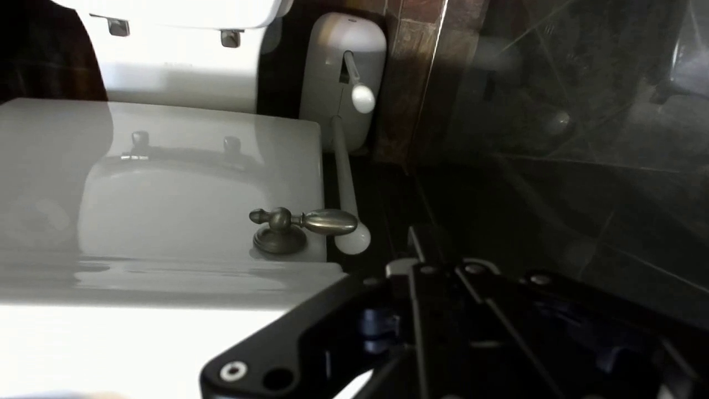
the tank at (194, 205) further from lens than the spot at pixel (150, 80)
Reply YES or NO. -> NO
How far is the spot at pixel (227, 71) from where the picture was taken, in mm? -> It's about 578mm away.
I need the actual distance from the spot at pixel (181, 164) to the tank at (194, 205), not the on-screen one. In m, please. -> 0.084m
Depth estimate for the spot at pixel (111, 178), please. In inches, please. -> The spot at pixel (111, 178) sits about 15.4in away.
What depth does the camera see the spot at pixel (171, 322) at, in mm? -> Looks like 243mm.
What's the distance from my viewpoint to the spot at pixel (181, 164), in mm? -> Close to 432mm.
